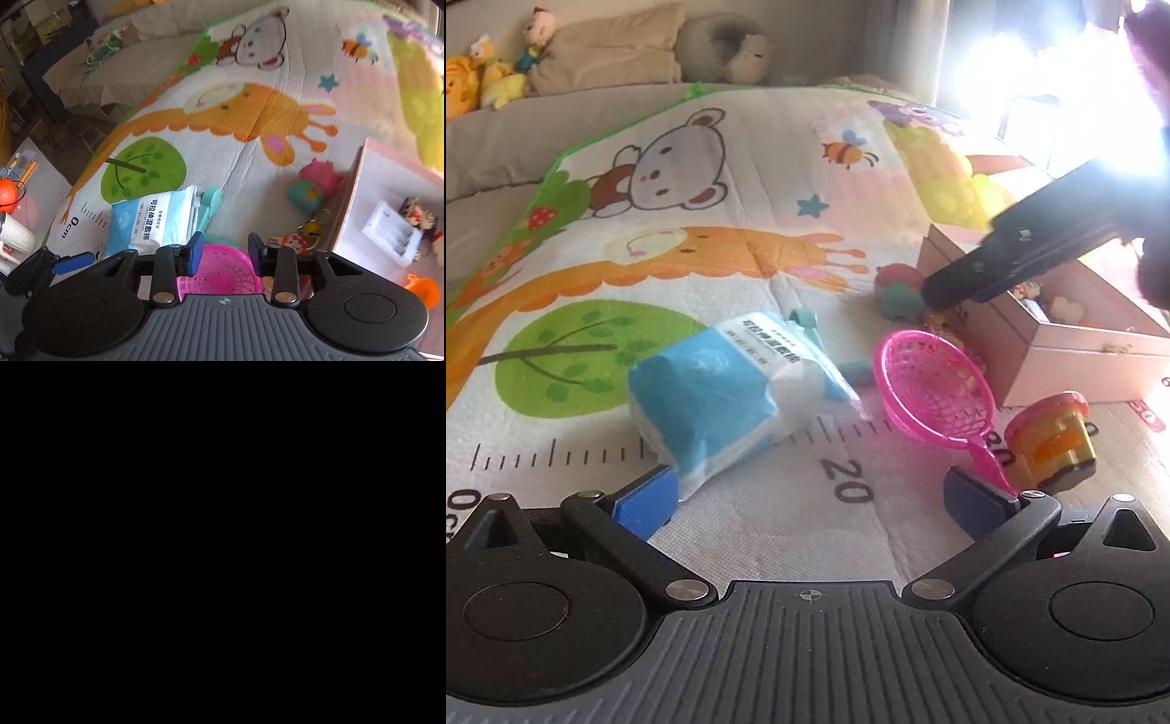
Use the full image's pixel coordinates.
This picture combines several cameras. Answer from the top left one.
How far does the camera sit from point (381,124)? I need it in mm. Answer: 272mm.
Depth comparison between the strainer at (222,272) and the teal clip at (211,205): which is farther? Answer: The teal clip.
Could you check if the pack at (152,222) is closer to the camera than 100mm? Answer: No.
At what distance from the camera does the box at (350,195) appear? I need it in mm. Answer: 163mm.
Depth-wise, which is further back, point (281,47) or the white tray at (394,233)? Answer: Point (281,47).
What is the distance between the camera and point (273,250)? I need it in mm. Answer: 95mm.
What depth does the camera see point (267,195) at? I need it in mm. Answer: 247mm.
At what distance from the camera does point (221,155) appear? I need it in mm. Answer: 293mm.
